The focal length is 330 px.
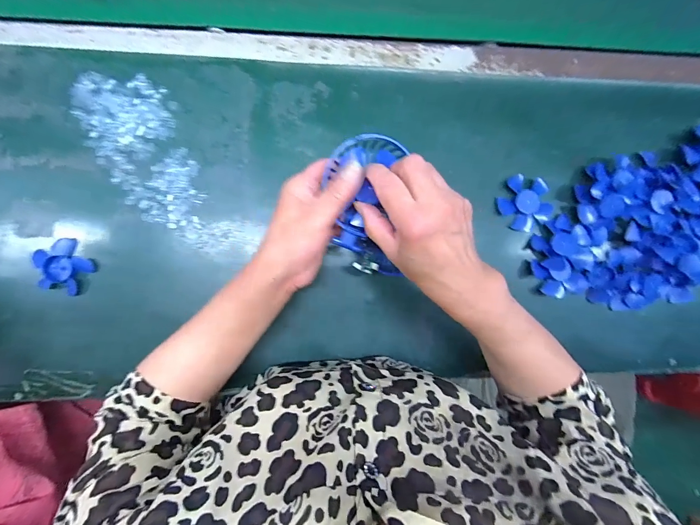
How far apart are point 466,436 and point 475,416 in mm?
28

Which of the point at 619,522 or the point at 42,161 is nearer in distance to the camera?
the point at 619,522

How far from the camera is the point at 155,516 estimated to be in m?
0.199

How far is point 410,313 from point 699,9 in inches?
23.20

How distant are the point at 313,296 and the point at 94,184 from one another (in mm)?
291

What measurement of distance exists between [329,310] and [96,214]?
0.988 ft

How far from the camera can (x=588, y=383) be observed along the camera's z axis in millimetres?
328

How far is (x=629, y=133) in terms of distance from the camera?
1.466 ft

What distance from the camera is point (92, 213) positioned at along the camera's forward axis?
1.272 feet

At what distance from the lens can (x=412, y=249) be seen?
9.97 inches

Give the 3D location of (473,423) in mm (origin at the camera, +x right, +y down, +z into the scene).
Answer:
(104, 135, 275)

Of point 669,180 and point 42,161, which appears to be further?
point 669,180

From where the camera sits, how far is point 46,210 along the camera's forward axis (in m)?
0.387

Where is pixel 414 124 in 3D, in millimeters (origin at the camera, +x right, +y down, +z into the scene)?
(83, -179, 424)

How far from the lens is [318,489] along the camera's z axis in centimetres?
20.9

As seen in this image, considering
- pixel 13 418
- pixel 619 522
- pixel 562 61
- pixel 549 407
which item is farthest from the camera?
pixel 562 61

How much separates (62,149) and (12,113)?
6.5 centimetres

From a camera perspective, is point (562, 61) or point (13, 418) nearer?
point (13, 418)

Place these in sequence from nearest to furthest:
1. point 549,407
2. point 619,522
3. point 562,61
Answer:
1. point 619,522
2. point 549,407
3. point 562,61

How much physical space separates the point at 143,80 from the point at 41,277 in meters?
0.261

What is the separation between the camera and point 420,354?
43.0 cm

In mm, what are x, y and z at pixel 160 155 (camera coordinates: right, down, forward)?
(-227, -128, 393)

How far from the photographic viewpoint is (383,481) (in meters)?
0.237
